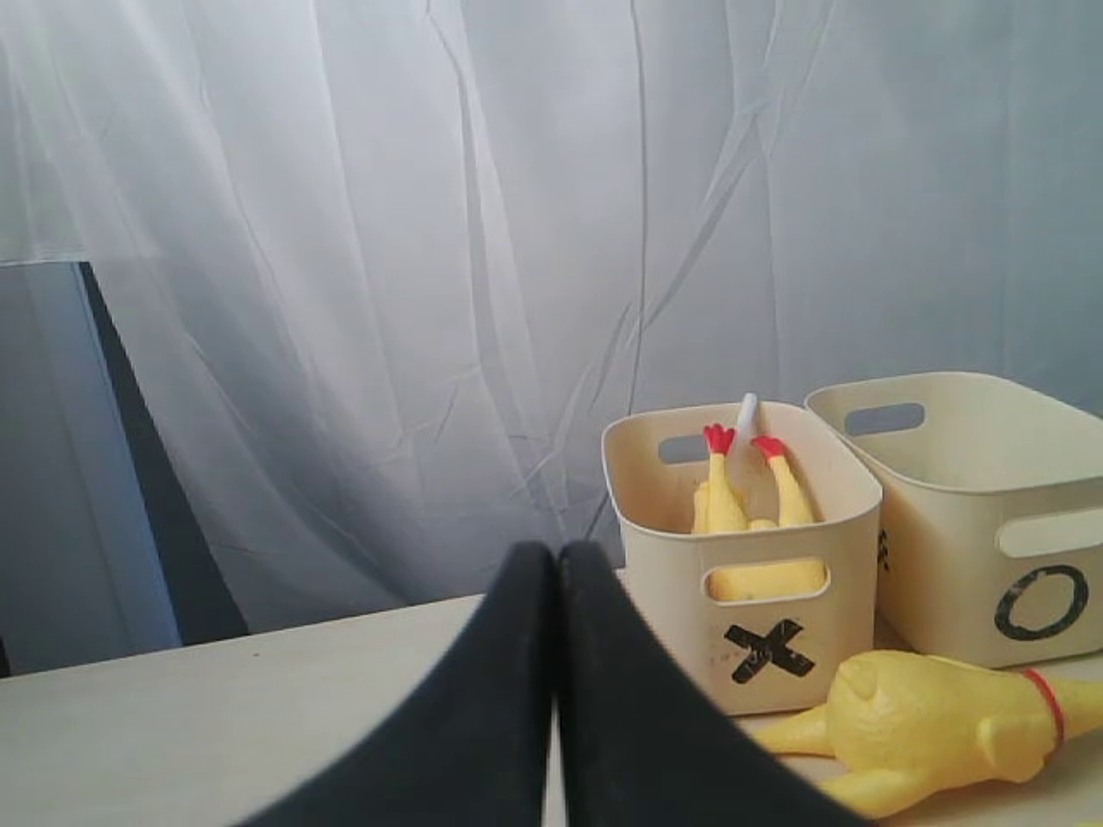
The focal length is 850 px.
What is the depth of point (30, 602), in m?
0.948
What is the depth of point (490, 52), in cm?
78.3
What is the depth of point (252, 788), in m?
0.562
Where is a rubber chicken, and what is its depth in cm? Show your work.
Location: (921, 724)
Opposite edges: (804, 753), (1084, 680)
Span in the image = √((1084 − 804)² + (753 − 680)²) = 289 px
Physical span ≈ 16.9 cm
Distance from the camera = focal length × physical span ÷ span in the image = 850 × 16.9 ÷ 289 = 49.7 cm
